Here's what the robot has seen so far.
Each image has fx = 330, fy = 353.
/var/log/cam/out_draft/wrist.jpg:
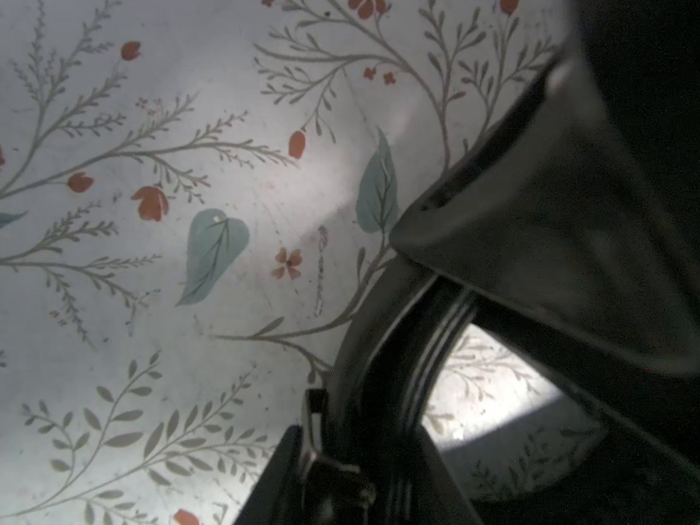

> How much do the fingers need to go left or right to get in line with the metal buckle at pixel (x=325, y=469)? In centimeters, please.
0.7 to the left
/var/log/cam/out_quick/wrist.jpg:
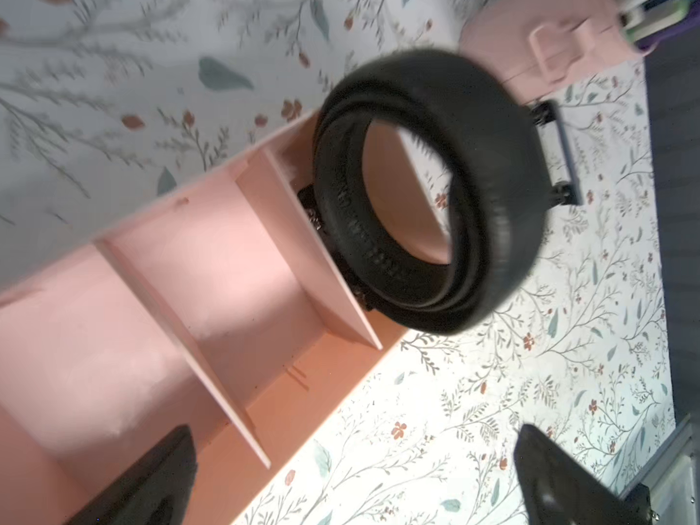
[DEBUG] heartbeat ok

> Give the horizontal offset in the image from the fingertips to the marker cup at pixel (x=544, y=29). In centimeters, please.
14.2 to the right
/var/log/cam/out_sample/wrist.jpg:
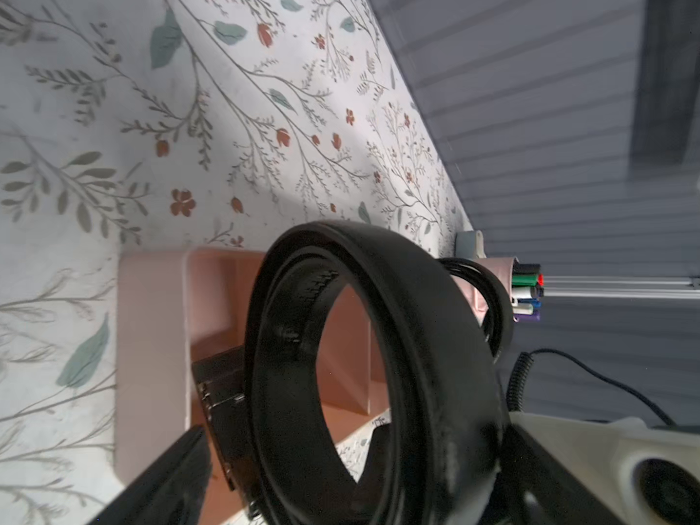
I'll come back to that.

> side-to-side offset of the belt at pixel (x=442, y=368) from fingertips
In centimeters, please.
2.3 to the right
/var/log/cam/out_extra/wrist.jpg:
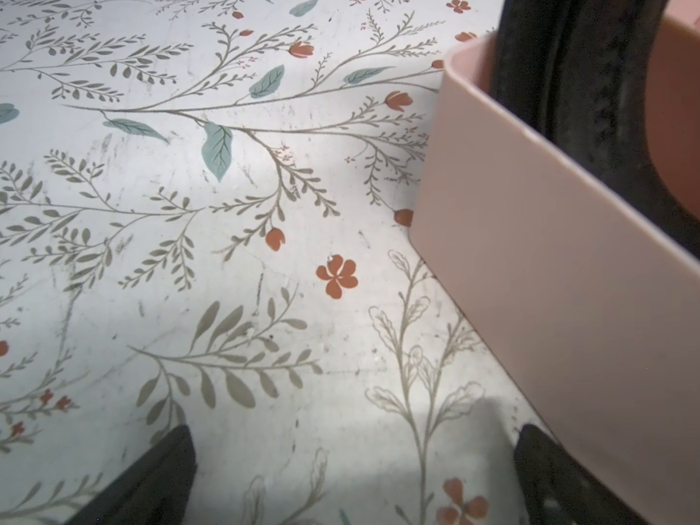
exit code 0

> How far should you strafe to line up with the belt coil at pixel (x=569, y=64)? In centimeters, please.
4.9 to the right
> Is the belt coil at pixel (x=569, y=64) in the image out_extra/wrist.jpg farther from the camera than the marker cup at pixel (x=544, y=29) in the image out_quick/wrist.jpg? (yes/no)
no
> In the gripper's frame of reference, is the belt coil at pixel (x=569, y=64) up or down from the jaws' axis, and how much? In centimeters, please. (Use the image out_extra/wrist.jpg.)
9.1 up
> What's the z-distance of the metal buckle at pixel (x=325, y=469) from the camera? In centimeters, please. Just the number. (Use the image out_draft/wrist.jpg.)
7.9
